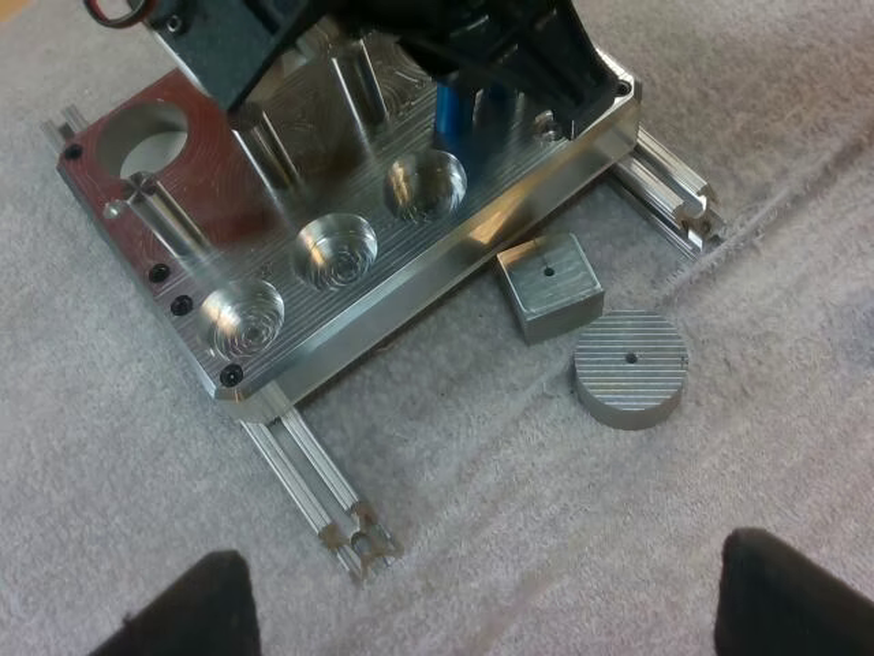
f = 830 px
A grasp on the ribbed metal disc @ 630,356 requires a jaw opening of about 4.8 cm.
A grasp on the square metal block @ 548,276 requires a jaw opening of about 4.0 cm.
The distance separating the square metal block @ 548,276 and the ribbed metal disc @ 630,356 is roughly 5.5 cm.
